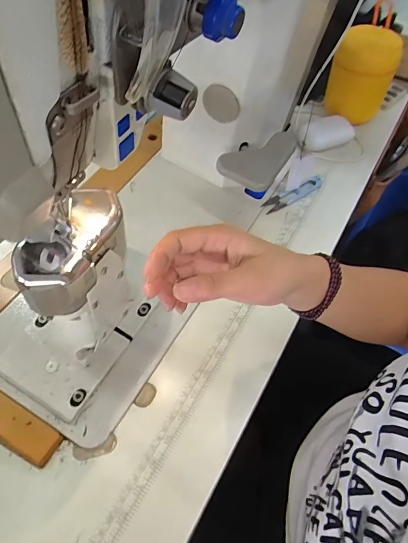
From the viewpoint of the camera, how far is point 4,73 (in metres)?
0.134

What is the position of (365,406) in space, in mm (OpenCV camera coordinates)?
(135, 113, 337)

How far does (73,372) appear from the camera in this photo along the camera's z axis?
41.9 centimetres

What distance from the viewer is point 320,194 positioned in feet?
1.912

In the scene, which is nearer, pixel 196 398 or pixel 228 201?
pixel 196 398

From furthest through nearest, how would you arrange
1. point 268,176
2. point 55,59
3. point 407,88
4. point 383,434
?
point 407,88, point 268,176, point 383,434, point 55,59

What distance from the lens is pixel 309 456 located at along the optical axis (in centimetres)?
43.7

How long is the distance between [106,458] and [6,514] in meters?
0.095

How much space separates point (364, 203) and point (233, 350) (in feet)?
1.153

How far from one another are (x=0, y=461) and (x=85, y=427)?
0.083 m

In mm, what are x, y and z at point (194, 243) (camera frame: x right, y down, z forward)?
(-7, -20, 289)

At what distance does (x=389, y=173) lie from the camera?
0.665 m

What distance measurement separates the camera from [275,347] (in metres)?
0.448

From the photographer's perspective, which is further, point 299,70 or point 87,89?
point 299,70

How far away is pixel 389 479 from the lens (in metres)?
0.280

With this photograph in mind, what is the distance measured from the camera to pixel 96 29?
0.555ft

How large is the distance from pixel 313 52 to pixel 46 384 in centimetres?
54.3

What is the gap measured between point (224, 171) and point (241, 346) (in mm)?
206

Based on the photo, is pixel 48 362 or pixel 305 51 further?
pixel 305 51

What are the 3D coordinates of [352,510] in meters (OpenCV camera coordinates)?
(0.098, 0.157, 0.266)

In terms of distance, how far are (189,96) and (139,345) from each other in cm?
30.6

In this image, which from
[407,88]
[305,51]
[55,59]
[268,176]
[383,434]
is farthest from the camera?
[407,88]

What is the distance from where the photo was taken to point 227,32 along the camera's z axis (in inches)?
7.43
